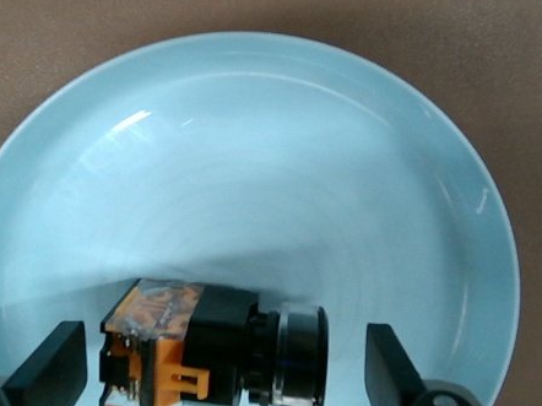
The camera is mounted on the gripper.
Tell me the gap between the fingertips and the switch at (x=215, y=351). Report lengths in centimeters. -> 2.9
